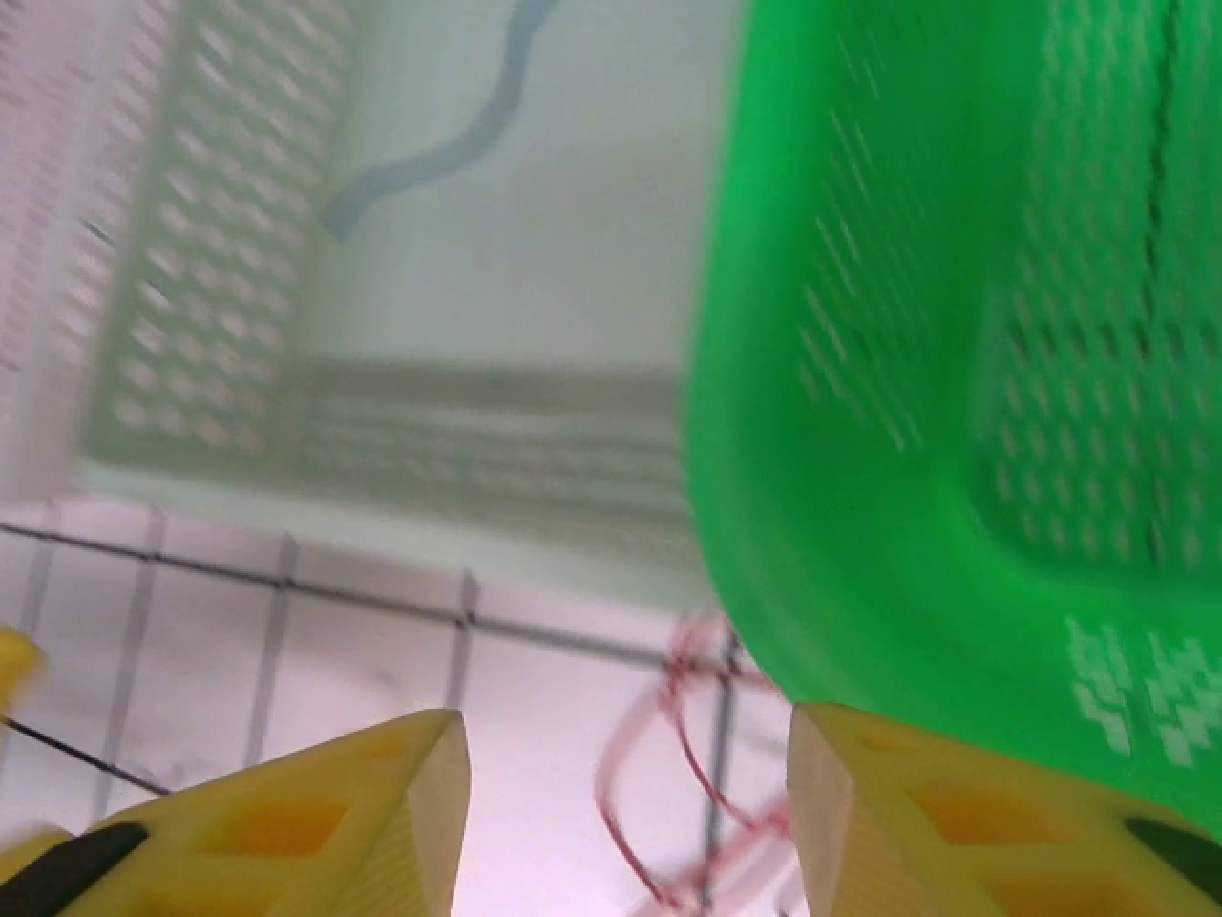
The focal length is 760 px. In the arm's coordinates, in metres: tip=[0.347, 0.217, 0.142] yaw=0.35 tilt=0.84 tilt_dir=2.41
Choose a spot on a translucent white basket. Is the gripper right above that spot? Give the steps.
Translucent white basket: pixel (350, 262)
Going straight down, the gripper lands at: (851, 696)
Offset right in the picture ≈ -0.194 m
Offset up in the picture ≈ 0.180 m
Picture right, in the arm's axes = (cos(yaw), sin(yaw)) = (cos(0.35), sin(0.35)) = (0.939, 0.343)
Picture up, in the arm's axes = (-sin(yaw), cos(yaw)) = (-0.343, 0.939)
Move = offset right × picture right + offset up × picture up = -0.194 × (0.939, 0.343) + 0.180 × (-0.343, 0.939) = (-0.244, 0.102) m
Goal = tip + move = (0.347, 0.217) + (-0.244, 0.102) = (0.103, 0.319) m
Distance to move = √((-0.244)² + 0.102²) = 0.264 m
Lined up (within 0.02 m)? 0.264 ≥ 0.02, so no
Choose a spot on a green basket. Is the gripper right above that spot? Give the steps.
Green basket: pixel (957, 421)
Going straight down, the gripper lands at: (851, 696)
Offset right in the picture ≈ 0.035 m
Offset up in the picture ≈ 0.070 m
Picture right, in the arm's axes = (cos(yaw), sin(yaw)) = (cos(0.35), sin(0.35)) = (0.939, 0.343)
Picture up, in the arm's axes = (-sin(yaw), cos(yaw)) = (-0.343, 0.939)
Move = offset right × picture right + offset up × picture up = 0.035 × (0.939, 0.343) + 0.070 × (-0.343, 0.939) = (0.009, 0.078) m
Goal = tip + move = (0.347, 0.217) + (0.009, 0.078) = (0.356, 0.295) m
Distance to move = √(0.009² + 0.078²) = 0.079 m
Lined up (within 0.02 m)? 0.079 ≥ 0.02, so no
